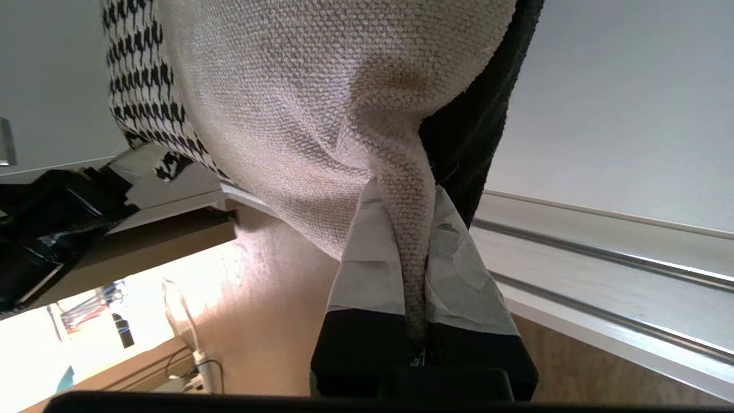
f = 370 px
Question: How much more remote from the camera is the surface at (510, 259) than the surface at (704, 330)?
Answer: About 7.1 cm.

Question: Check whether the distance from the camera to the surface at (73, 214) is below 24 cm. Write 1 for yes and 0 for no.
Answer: 0

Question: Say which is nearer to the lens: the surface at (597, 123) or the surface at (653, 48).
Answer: The surface at (653, 48).

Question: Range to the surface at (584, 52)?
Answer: About 18.9 cm.

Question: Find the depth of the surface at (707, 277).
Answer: About 19.2 cm.

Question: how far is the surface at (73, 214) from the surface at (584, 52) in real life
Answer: About 42.1 cm.

